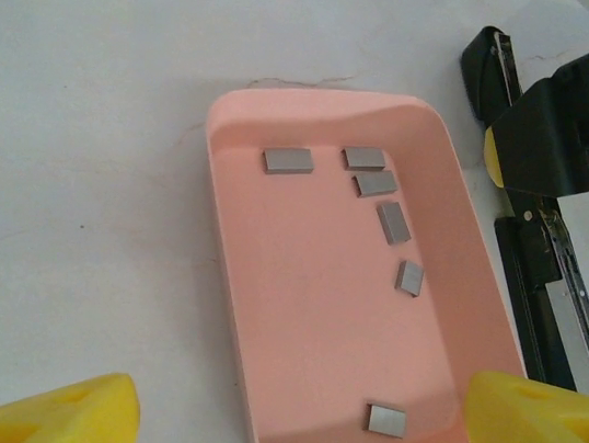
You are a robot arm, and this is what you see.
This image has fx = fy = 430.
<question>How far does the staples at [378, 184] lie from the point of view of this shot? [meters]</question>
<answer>0.248 m</answer>
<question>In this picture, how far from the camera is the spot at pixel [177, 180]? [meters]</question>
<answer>0.215 m</answer>
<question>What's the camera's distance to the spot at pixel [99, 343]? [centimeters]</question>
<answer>17.9 cm</answer>
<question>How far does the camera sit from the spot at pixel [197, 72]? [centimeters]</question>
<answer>24.0 cm</answer>
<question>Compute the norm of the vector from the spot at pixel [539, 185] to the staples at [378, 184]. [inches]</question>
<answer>3.3 in</answer>
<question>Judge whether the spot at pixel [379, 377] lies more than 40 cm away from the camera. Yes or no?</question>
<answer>No</answer>
